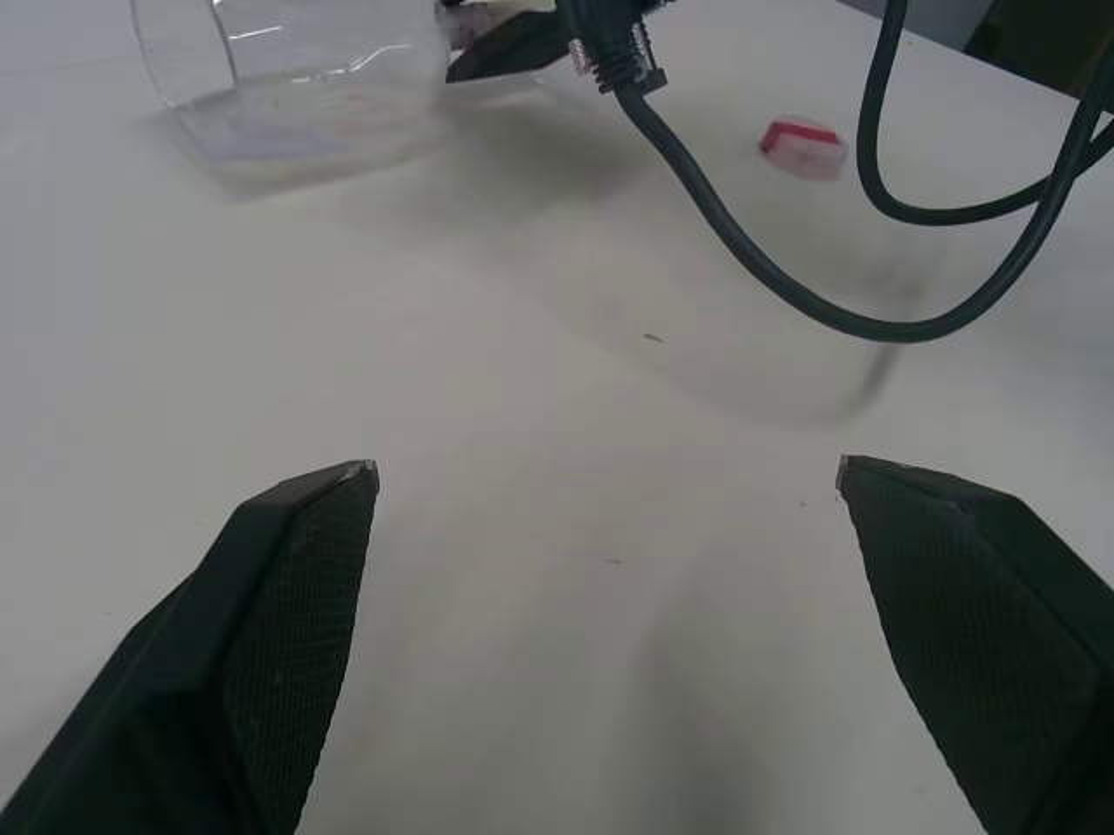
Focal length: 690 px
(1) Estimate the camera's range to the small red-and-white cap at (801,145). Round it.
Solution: 12 inches or so.
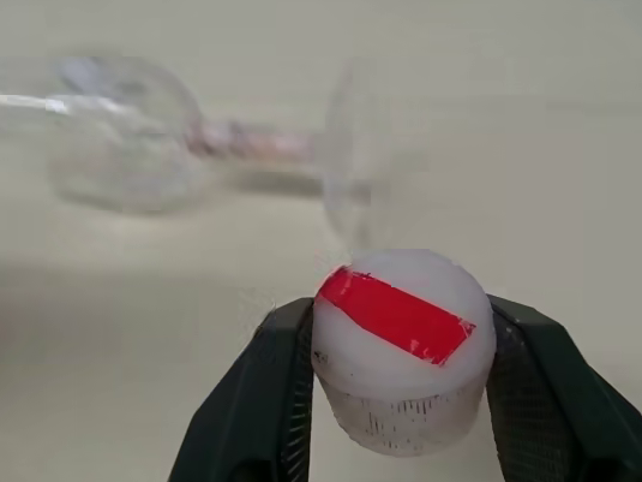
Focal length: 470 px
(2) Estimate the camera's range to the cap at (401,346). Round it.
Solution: 3 inches or so.
